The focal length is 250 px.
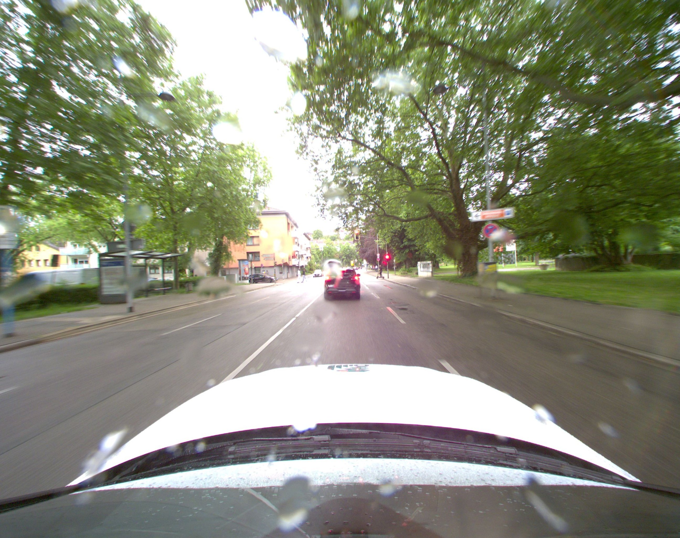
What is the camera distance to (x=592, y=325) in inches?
227

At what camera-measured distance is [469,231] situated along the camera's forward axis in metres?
20.6

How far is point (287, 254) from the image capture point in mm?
46164

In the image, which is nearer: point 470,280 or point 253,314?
point 253,314

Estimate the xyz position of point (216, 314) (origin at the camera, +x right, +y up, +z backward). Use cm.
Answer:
(-497, -178, -983)

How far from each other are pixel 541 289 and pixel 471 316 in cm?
574

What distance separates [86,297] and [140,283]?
3.84 meters

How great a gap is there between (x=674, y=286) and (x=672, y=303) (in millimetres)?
5731

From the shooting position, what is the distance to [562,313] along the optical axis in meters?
7.07

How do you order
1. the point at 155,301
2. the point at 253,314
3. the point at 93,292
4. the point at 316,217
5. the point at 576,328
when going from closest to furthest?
the point at 576,328, the point at 253,314, the point at 155,301, the point at 93,292, the point at 316,217

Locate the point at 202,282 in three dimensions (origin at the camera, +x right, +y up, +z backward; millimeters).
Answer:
(-14301, -1506, -25591)

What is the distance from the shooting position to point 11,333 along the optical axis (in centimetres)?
707

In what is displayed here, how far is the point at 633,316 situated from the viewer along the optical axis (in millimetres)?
6253

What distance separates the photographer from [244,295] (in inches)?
710

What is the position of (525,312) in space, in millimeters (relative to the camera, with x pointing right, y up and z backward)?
(5320, -1311, -7500)

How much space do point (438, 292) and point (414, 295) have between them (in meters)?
1.47

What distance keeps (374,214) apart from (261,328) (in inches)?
882

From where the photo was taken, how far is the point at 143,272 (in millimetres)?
16070

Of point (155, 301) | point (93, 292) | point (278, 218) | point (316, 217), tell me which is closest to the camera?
point (155, 301)

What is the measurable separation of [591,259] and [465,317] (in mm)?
28442

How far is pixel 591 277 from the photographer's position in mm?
16111

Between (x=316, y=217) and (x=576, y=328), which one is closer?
(x=576, y=328)

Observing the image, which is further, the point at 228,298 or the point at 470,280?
the point at 470,280
